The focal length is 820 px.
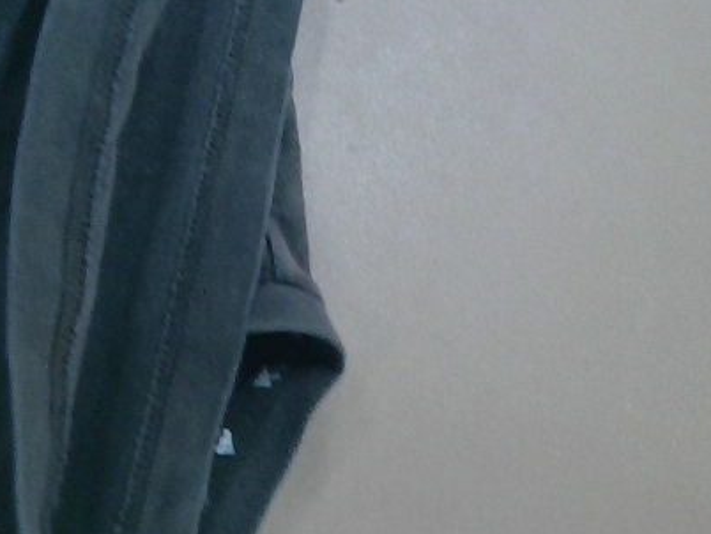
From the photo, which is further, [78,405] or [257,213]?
[257,213]

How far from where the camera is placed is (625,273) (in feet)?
0.953

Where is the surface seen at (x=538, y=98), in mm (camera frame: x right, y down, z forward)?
(63, -58, 293)

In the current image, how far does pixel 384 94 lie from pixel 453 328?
7.9 centimetres

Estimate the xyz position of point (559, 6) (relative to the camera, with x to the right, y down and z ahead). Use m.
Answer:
(0.073, -0.094, 0.307)

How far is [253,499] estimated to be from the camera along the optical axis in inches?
8.45

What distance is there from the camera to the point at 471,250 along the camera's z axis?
0.880ft

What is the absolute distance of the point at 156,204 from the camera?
218 millimetres

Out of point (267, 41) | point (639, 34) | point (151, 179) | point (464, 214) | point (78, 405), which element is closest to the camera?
point (78, 405)

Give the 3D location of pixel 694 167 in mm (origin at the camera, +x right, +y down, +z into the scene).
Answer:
(123, -36, 315)

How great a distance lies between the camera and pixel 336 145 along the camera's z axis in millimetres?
258

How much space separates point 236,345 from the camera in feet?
0.697

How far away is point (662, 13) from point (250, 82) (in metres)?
0.176

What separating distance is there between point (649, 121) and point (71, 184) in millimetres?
209

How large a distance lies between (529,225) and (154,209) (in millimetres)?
128

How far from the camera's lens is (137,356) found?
0.201 meters

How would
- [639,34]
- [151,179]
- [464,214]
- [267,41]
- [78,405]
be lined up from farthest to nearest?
[639,34]
[464,214]
[267,41]
[151,179]
[78,405]

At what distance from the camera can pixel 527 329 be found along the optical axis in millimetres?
270

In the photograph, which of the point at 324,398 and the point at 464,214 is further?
the point at 464,214

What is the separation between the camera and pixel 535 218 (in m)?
0.281

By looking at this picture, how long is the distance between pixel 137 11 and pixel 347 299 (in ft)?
0.340

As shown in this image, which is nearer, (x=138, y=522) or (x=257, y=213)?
(x=138, y=522)

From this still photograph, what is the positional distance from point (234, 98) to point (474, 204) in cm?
8.7
